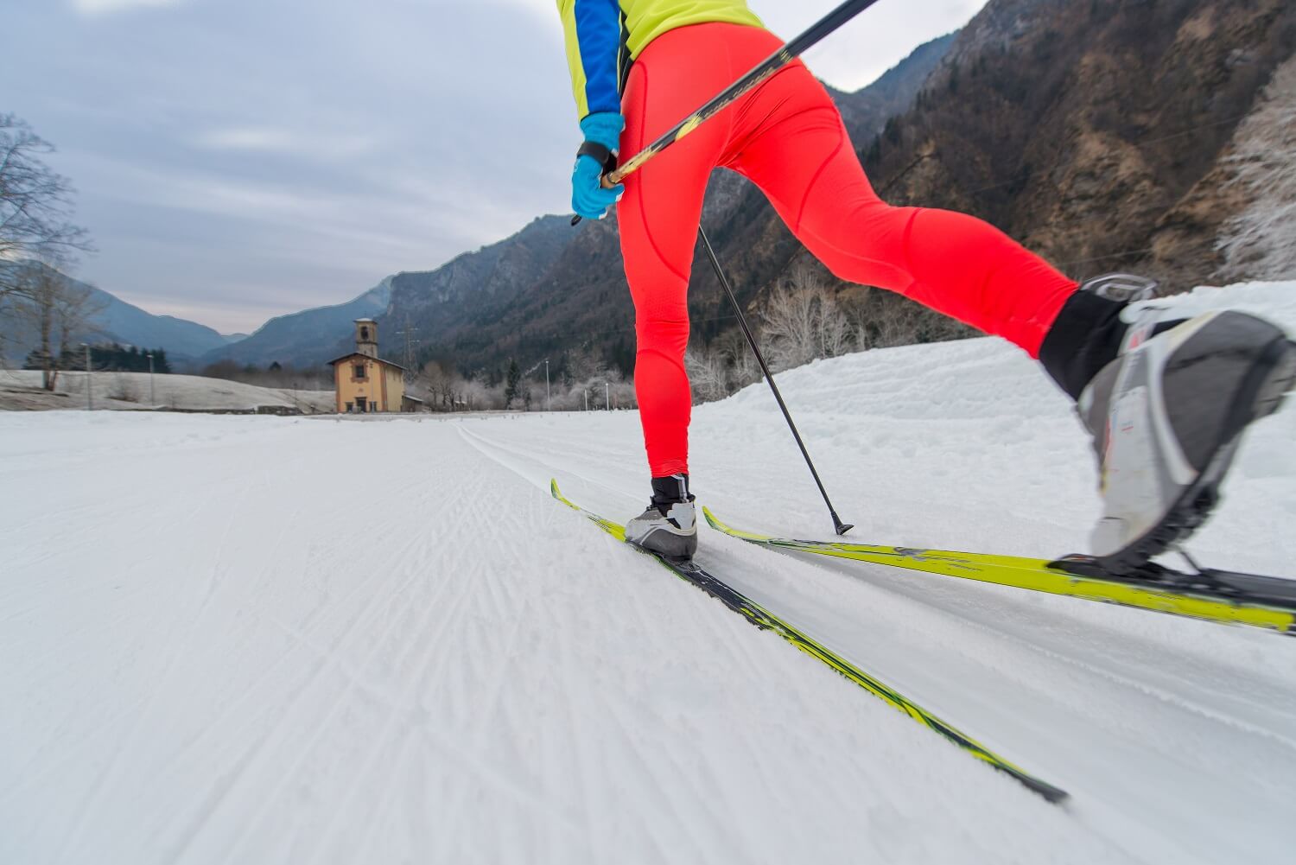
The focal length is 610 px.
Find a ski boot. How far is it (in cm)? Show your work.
Pixel: (666, 520)
Edge pixels: (661, 556), (676, 475)
Span in the image = sqrt((676 - 661)^2 + (556 - 475)^2) = 82 px
Real span ≈ 15.1 cm
Depth = focal length * real span / span in the image = 610 * 15.1 / 82 = 112.3 cm
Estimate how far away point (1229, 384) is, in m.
0.64
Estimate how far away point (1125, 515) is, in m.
0.70
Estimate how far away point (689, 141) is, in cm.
107.6
